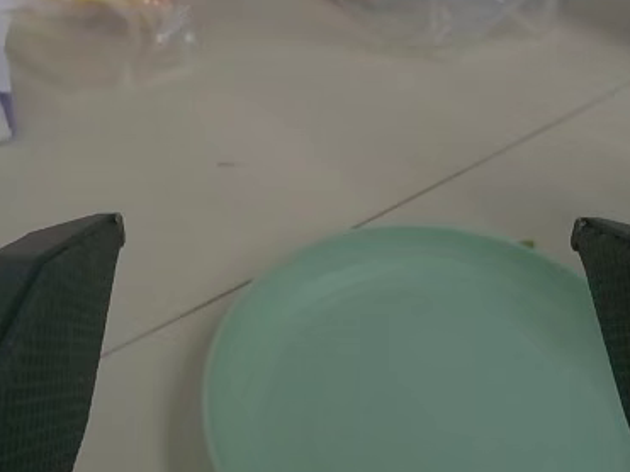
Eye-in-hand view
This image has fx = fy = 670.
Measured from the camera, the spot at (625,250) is 9.1 cm away.
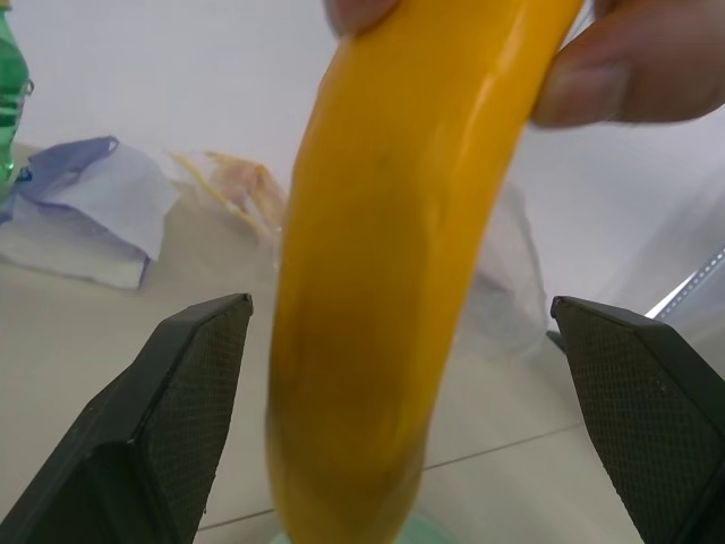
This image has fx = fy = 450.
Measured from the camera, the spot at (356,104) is 6.8 cm away.
